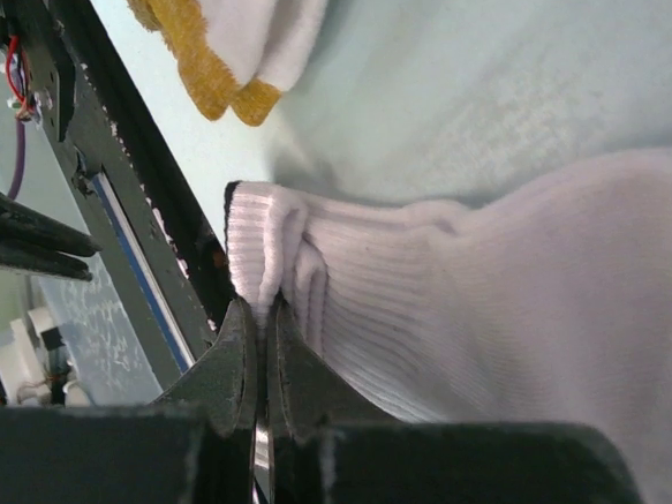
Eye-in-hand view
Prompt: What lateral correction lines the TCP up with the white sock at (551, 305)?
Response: 4.9 cm right.

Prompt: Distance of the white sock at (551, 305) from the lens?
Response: 8.2 cm.

